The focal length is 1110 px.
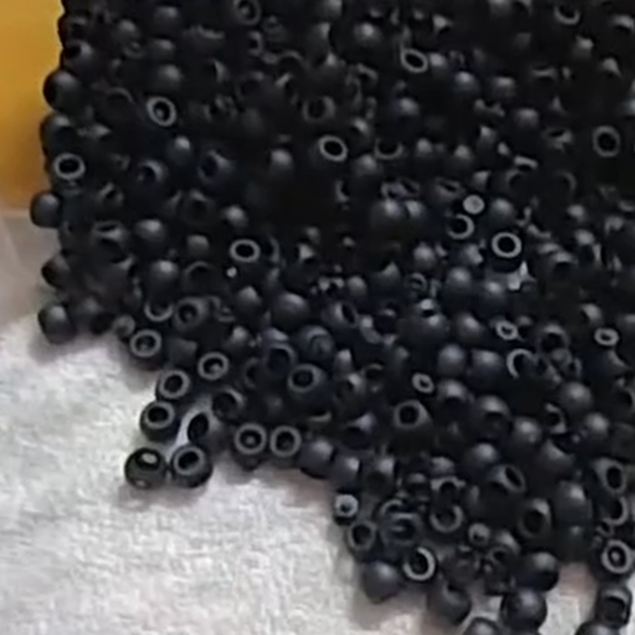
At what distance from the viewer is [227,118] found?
0.42m

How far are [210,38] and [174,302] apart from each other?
0.10 meters

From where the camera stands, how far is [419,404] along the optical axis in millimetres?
394

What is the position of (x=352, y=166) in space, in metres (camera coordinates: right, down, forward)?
(0.013, -0.056, 0.419)

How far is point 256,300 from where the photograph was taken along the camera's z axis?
423 millimetres

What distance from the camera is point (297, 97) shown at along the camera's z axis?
418 millimetres

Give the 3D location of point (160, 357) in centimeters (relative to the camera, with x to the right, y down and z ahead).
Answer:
(-5.9, 1.6, 42.4)

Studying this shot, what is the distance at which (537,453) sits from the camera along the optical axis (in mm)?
384

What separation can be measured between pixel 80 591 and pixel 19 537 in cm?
3.1

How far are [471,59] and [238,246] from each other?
119 millimetres

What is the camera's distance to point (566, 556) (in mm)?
385

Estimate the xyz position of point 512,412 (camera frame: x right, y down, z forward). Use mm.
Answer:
(69, 34, 391)

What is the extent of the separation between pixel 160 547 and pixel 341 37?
0.20 m

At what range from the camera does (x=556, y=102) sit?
446 mm

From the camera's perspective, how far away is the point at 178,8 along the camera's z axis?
1.411 ft

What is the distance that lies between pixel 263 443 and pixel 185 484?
33 mm

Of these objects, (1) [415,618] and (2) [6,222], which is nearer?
(1) [415,618]

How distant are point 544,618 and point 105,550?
0.16m

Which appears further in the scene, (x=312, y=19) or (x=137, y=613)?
(x=312, y=19)

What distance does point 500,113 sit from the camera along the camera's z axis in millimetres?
445
